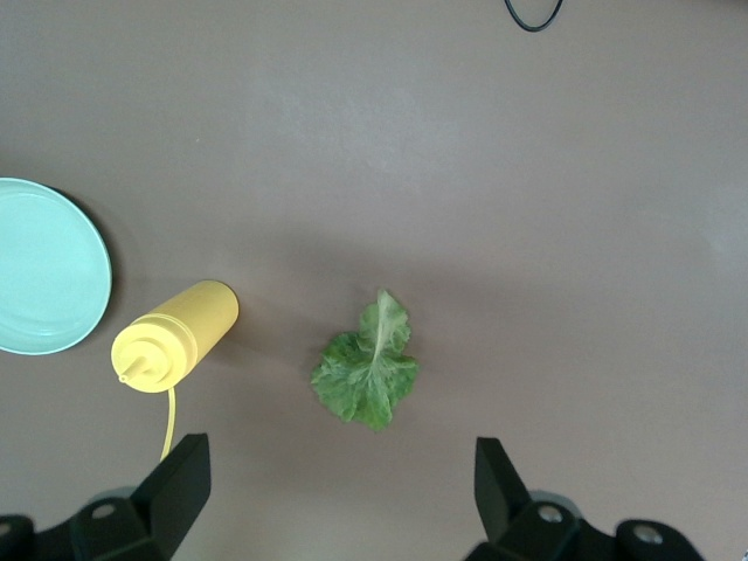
Operator: To separate the yellow squeeze bottle at x=161, y=345 from the green lettuce leaf by inserting the gripper between them, on which side of the yellow squeeze bottle at x=161, y=345 does it enter in the image, left or right?
[1] left [2] right
Robot: 2
Operator: If a laser dot intended for the green lettuce leaf fell on the yellow squeeze bottle at x=161, y=345, would the dot be off to the left or right of where it should be?
[1] right [2] left
Robot: 2
